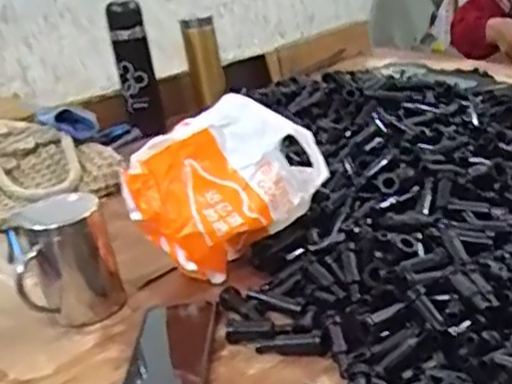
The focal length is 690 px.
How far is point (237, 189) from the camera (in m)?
0.699
